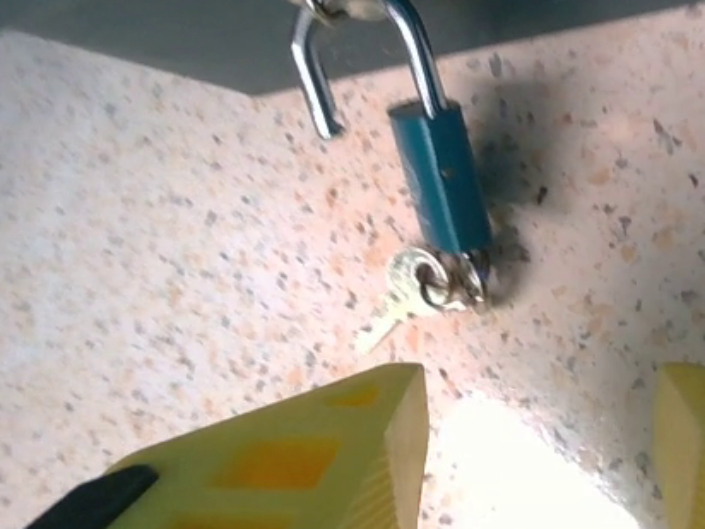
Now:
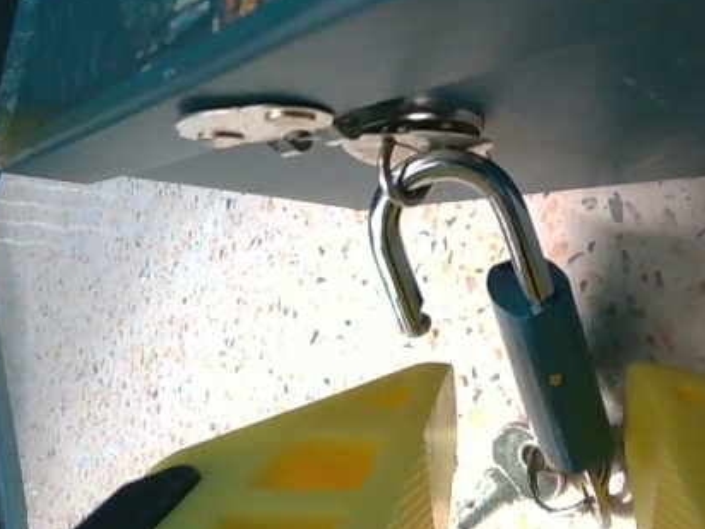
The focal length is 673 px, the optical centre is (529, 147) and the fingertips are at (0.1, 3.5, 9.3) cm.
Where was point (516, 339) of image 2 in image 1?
[416, 144]
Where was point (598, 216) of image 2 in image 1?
[479, 73]
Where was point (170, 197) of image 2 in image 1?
[37, 113]
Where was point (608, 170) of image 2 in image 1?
[488, 21]
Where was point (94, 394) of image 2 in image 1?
out of view
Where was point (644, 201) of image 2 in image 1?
[518, 57]
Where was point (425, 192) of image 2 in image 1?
[342, 18]
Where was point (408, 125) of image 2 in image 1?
out of view
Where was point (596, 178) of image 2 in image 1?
[478, 34]
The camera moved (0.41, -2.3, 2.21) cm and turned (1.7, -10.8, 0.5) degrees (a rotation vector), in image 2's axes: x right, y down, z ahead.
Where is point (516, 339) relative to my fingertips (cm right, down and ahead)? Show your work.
Match in image 1: (416, 144)
Lens distortion: small
With the camera's turn undone = (416, 144) rotated by (-1.7, 10.8, -0.5) degrees = (544, 164)
Parallax in y = 164 - 339 = -175 px
Pixels from centre = 164 - 147 = 17 px
Depth = (focal length * move down - pixels from centre * move ahead) / parallax = (673 * (-2.3) - 17 * 2.21) / (-175) = (-1547.9 - 37.57) / (-175) = -1585.47 / (-175) = 9.1 cm
Right of the camera = (x - centre x) * depth / focal length = (516 - 529) * 9.1 / 673 = -0.2 cm
Down from the camera = (y - centre y) * depth / focal length = (339 - 147) * 9.1 / 673 = 2.6 cm
From the fingertips = (right, down, depth) - fingertips = (-0.2, 2.6, 9.1) - (0.1, 3.5, 9.3) = (-0.3, -0.9, -0.2) cm
Between the fingers? yes
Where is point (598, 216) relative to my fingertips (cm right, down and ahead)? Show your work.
Match in image 1: (479, 73)
Lens distortion: small
With the camera's turn undone = (479, 73) rotated by (-1.7, 10.8, -0.5) degrees = (606, 93)
Parallax in y = 93 - 216 = -123 px
Pixels from centre = 93 - 147 = -54 px
Depth = (focal length * move down - pixels from centre * move ahead) / parallax = (673 * (-2.3) - (-54) * 2.21) / (-123) = (-1547.9 - (-119.34)) / (-123) = -1428.56 / (-123) = 11.6 cm
Right of the camera = (x - centre x) * depth / focal length = (598 - 529) * 11.6 / 673 = 1.2 cm
Down from the camera = (y - centre y) * depth / focal length = (216 - 147) * 11.6 / 673 = 1.2 cm
From the fingertips = (right, down, depth) - fingertips = (1.2, 1.2, 11.6) - (0.1, 3.5, 9.3) = (1.1, -2.3, 2.3) cm
Between the fingers? no
